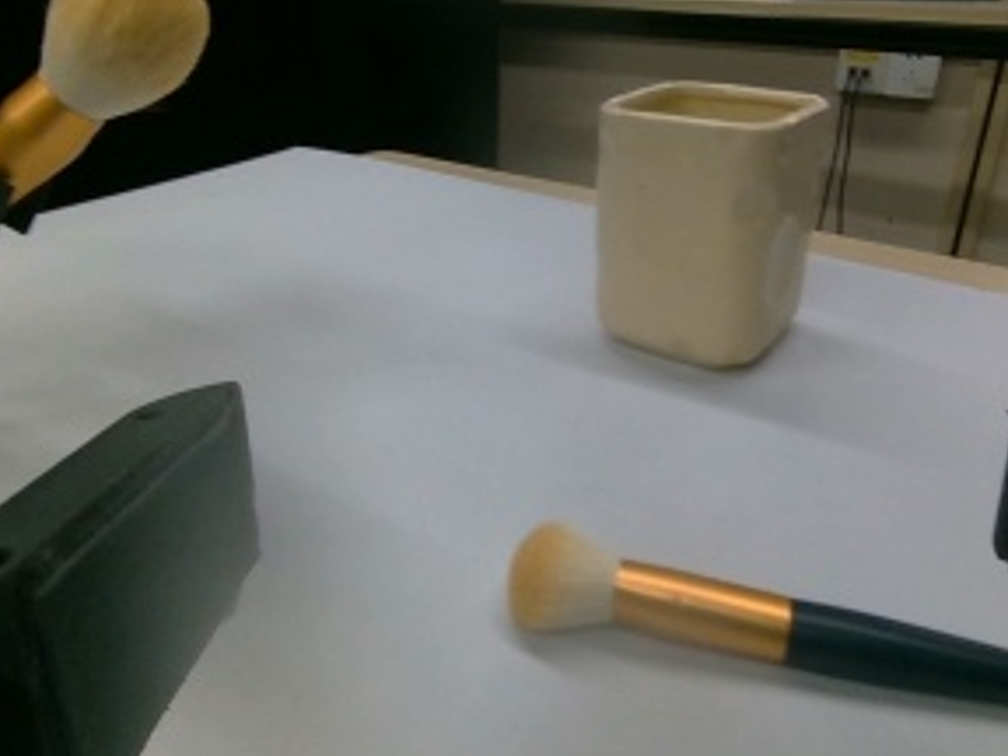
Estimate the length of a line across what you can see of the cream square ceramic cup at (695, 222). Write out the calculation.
Real size ≈ 9.2 cm
Edge pixels: (598, 214), (807, 233)
Apparent size = √((807 − 598)² + (233 − 214)²) = 210 px
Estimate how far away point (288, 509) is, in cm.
25.9
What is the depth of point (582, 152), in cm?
181.6
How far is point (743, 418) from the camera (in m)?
0.306
